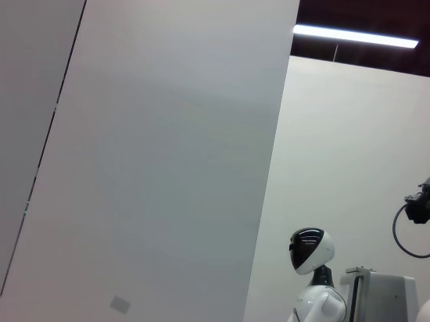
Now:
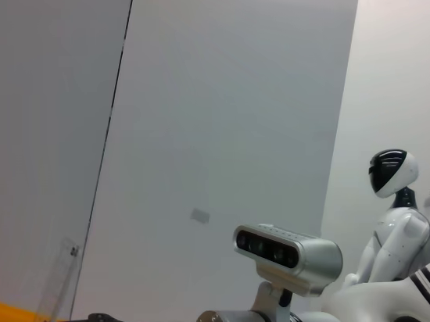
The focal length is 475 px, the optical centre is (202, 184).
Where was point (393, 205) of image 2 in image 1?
[311, 283]
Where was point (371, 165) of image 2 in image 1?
[291, 242]
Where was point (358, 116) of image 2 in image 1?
[280, 193]
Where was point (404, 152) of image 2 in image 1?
[321, 231]
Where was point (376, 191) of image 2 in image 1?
[296, 267]
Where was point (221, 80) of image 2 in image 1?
[150, 165]
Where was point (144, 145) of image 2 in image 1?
[65, 227]
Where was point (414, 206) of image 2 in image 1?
[331, 285]
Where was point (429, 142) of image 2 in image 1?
[344, 221]
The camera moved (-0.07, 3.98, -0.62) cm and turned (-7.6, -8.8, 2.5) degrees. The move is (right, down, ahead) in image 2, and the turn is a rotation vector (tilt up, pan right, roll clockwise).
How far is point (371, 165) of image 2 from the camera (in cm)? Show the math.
Same point in image 1: (291, 242)
Lens distortion: small
Without the rotation = (291, 242) rotated by (7.6, 8.8, -2.5) degrees = (370, 174)
Disparity in y = 174 - 165 = 9 px, too small to triangulate
Depth by eye ≈ 204.5 cm
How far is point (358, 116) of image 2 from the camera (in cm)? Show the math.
Same point in image 1: (280, 193)
Lens distortion: small
Without the rotation = (280, 193) rotated by (7.6, 8.8, -2.5) degrees = (357, 124)
Disparity in y = 124 - 116 = 8 px, too small to triangulate
Depth by eye ≈ 266.9 cm
